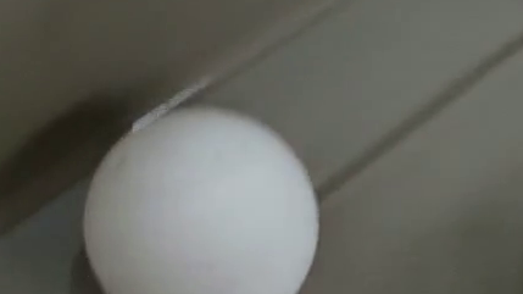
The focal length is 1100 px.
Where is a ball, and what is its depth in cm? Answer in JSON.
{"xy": [202, 207], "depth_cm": 17.9}
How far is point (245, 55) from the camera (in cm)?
23.1
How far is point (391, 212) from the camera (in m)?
0.221
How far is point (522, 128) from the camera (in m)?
0.235
